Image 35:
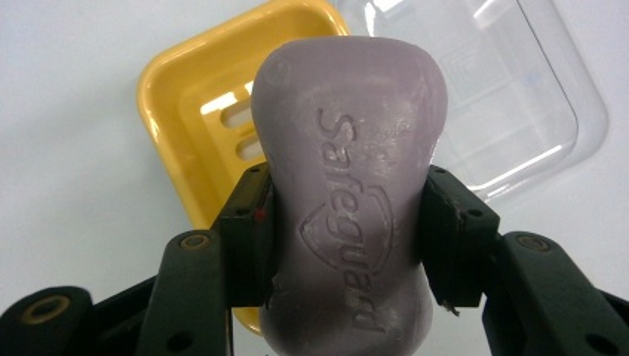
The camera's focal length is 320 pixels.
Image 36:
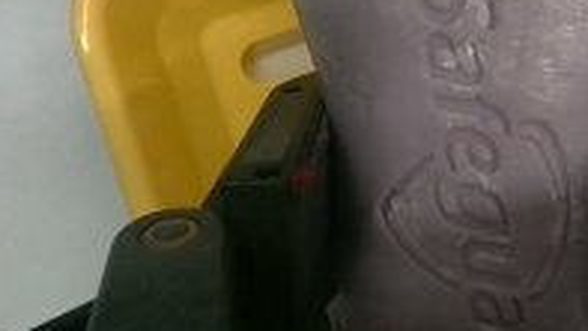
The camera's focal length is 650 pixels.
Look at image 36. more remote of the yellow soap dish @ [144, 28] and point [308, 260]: the yellow soap dish @ [144, 28]
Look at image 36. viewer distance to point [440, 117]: 7 cm
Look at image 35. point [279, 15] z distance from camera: 13 cm
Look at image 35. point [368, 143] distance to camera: 7 cm
